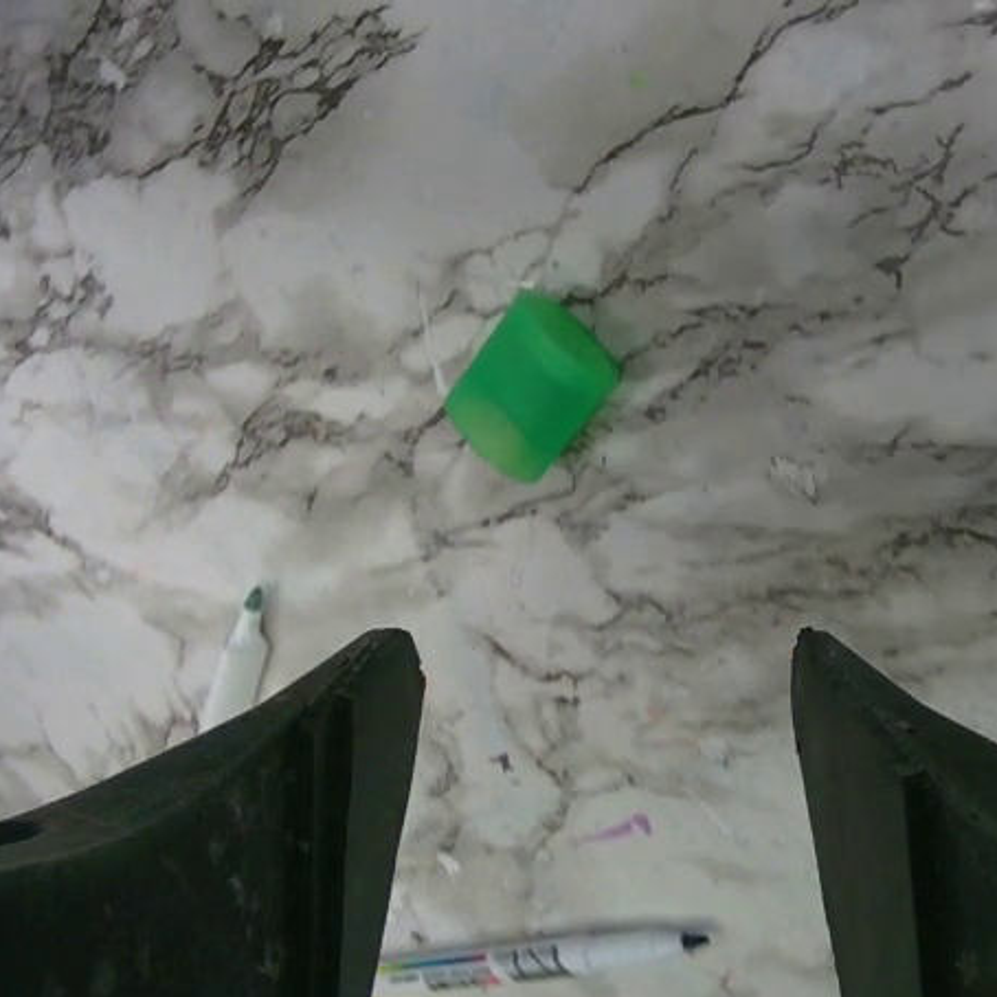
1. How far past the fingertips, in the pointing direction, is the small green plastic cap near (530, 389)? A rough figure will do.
Approximately 0.06 m
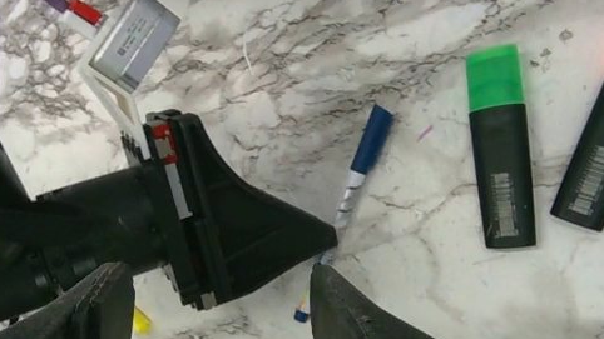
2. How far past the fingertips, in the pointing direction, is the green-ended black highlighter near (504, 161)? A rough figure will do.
Approximately 0.11 m
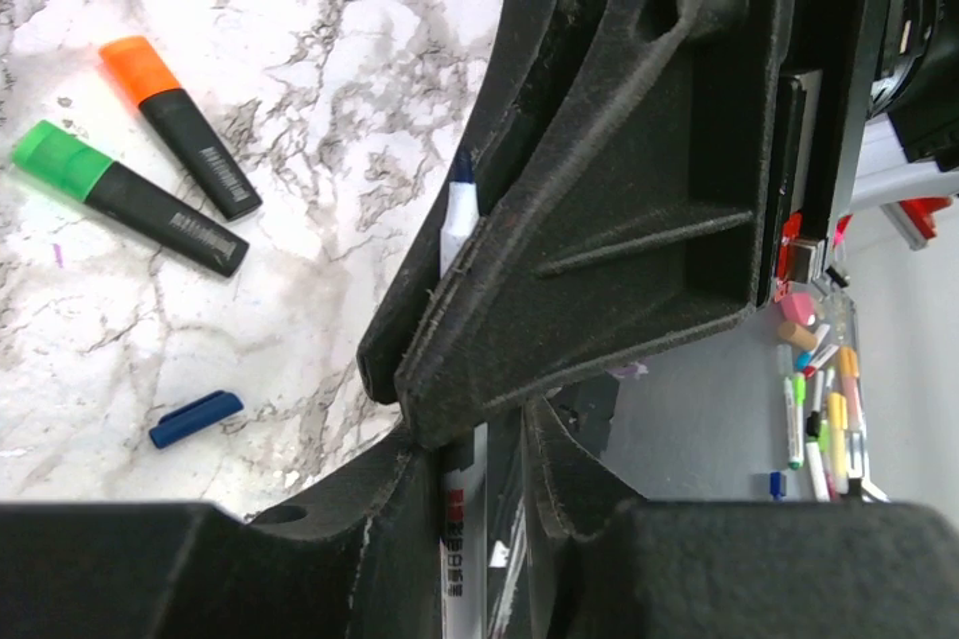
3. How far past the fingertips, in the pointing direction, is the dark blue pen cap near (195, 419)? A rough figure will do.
Approximately 0.07 m
